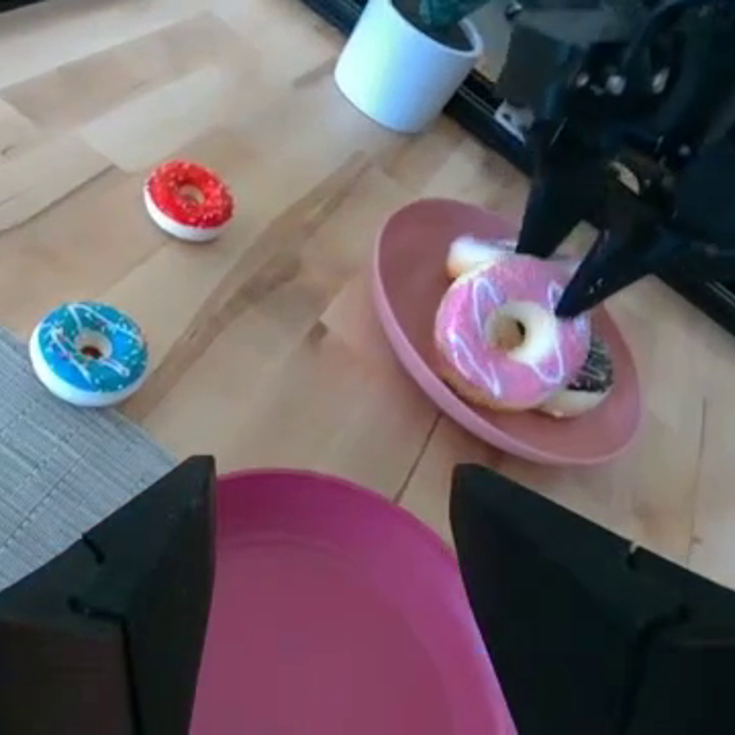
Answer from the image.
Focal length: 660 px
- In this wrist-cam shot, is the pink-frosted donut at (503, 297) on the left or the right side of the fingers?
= right
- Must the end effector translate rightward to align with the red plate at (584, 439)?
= yep
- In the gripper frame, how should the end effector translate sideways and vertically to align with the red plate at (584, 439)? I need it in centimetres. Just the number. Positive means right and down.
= 16.5, 10.9
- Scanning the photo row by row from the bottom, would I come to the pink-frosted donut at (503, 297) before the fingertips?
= nope
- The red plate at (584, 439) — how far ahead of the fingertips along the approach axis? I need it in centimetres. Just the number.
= 25.3
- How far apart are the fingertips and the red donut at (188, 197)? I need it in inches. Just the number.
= 11.8
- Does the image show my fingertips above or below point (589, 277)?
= below
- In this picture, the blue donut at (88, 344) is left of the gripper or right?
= left
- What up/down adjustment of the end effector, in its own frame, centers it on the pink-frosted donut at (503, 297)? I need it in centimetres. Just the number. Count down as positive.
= 2.5
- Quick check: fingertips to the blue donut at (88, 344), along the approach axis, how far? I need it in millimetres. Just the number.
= 177
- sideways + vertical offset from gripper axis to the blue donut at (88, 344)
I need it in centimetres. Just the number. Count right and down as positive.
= -9.5, 2.8
